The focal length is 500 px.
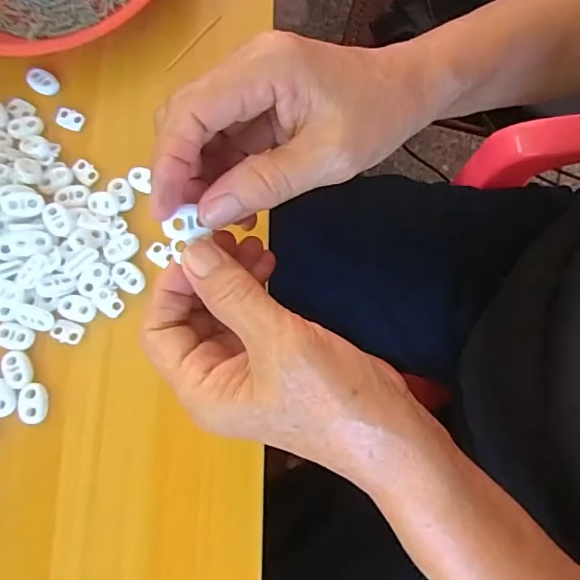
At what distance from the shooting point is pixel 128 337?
311 millimetres

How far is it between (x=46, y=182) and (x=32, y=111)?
0.057m

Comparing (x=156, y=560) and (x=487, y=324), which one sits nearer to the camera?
(x=156, y=560)

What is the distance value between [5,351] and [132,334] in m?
0.071

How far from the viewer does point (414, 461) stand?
7.77 inches

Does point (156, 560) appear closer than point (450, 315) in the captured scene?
Yes

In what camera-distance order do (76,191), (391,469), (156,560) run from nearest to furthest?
(391,469), (156,560), (76,191)

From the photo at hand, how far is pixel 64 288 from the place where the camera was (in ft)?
1.012

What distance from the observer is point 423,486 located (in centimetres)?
19.8

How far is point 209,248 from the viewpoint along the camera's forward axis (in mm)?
219

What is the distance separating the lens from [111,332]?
1.015 feet

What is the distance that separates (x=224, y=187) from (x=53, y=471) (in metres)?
0.197

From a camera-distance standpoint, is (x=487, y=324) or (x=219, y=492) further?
(x=487, y=324)

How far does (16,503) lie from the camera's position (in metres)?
0.286

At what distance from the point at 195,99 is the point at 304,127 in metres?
0.046

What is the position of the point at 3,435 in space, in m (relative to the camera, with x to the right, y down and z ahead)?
(-0.162, 0.083, 0.293)

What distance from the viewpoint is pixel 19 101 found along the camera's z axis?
347 millimetres

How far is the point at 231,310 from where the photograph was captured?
204 mm

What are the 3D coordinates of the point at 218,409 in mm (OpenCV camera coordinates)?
(-29, 48, 203)

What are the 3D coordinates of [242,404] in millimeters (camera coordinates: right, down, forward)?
(-19, 46, 201)

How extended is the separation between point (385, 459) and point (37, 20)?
14.71 inches

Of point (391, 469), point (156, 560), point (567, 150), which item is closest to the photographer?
point (391, 469)

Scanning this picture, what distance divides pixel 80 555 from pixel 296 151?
0.792 feet
